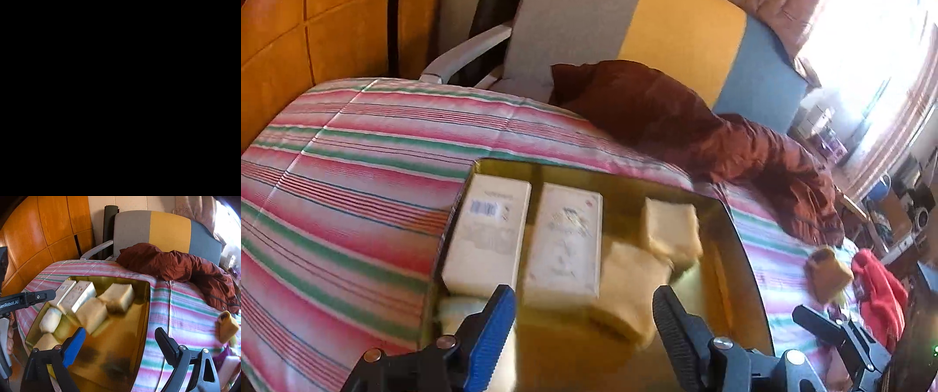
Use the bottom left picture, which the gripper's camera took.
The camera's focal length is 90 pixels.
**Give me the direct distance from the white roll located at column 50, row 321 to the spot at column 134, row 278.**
Approximately 303 mm.

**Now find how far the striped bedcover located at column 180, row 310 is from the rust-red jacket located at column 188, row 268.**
That's roughly 162 mm.

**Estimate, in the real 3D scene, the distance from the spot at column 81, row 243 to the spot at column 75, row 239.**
131 mm or so.

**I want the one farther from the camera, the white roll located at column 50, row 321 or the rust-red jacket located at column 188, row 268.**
My answer is the rust-red jacket.

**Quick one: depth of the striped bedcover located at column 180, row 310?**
That's 225 mm.

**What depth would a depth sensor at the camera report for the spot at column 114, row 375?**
The camera is 140 mm from the spot at column 114, row 375.

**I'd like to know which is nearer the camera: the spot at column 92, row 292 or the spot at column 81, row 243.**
It's the spot at column 92, row 292.

